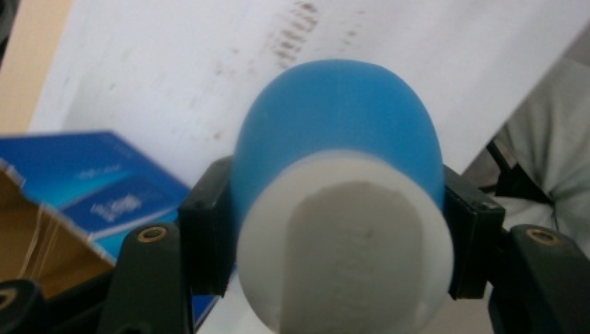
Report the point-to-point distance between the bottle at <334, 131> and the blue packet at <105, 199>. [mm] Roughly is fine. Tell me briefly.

Between the bottle at <334, 131> and the blue packet at <105, 199>, the distance is 289 mm.

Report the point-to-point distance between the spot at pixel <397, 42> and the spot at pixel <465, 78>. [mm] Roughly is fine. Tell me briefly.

Between the spot at pixel <397, 42> and the spot at pixel <465, 78>, the distance is 79 mm.

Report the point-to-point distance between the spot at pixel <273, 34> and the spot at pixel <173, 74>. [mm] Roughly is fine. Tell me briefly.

Between the spot at pixel <273, 34> and the spot at pixel <173, 74>, the distance is 133 mm.

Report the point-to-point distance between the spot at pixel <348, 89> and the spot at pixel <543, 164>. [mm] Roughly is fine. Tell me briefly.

Between the spot at pixel <348, 89> and the spot at pixel <543, 164>, the distance is 525 mm.

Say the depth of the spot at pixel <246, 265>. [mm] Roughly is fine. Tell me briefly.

The spot at pixel <246, 265> sits 61 mm from the camera.

